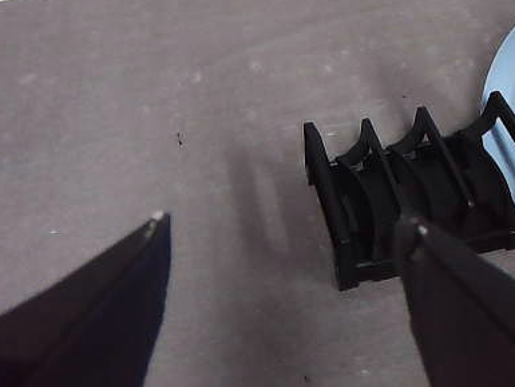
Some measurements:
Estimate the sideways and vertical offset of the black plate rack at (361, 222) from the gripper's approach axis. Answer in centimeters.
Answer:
Move 6.7 centimeters right and 20.5 centimeters down.
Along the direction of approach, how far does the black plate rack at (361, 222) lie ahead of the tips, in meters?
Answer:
Roughly 0.344 meters ahead of the tips.
